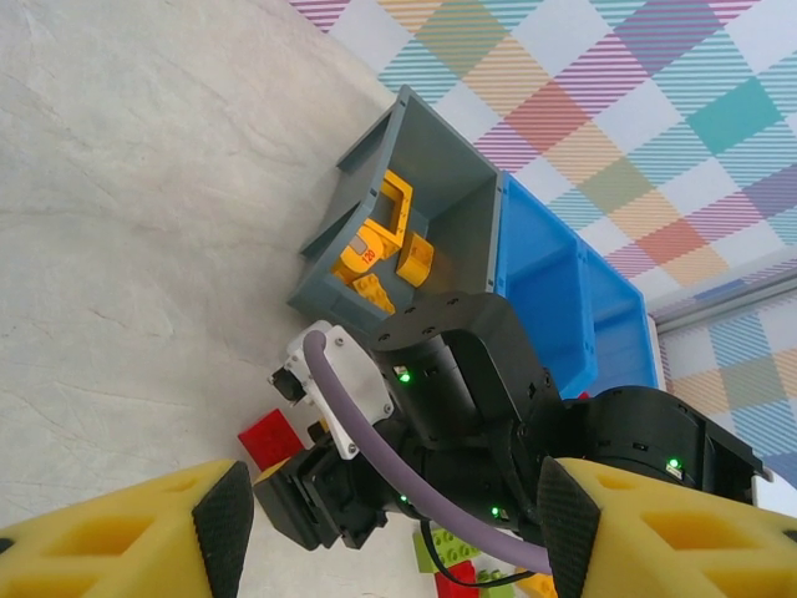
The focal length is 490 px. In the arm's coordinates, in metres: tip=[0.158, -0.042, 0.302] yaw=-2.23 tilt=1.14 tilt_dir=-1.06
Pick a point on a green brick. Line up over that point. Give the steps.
Green brick: at (455, 551)
Where the gripper would land: (76, 555)
Error right in the picture ≈ 0.287 m
Error up in the picture ≈ 0.011 m
Picture right, in the arm's axes = (cos(yaw), sin(yaw)) = (cos(-2.23), sin(-2.23)) = (-0.612, -0.790)
Picture up, in the arm's axes = (-sin(yaw), cos(yaw)) = (0.790, -0.612)
Move = error right · picture right + error up · picture up = 0.287 · (-0.612, -0.790) + 0.011 · (0.790, -0.612) = (-0.167, -0.233) m
Goal = tip + move = (0.158, -0.042) + (-0.167, -0.233) = (-0.009, -0.275) m
Distance to move = √((-0.167)² + (-0.233)²) = 0.287 m
Lined up before the move (within 0.02 m)? 0.287 ≥ 0.02, so no
